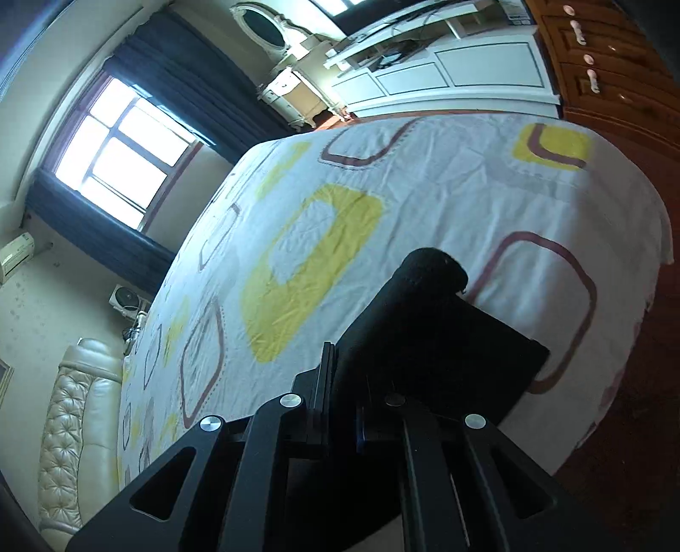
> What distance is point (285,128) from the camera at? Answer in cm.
~255.5 centimetres.
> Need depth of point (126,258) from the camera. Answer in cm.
~217.8 centimetres.
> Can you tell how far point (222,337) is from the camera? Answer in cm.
~39.7 centimetres.
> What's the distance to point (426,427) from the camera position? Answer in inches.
~2.5 inches.
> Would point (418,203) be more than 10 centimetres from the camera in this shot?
Yes.
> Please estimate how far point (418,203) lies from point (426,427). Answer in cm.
~22.8 centimetres.
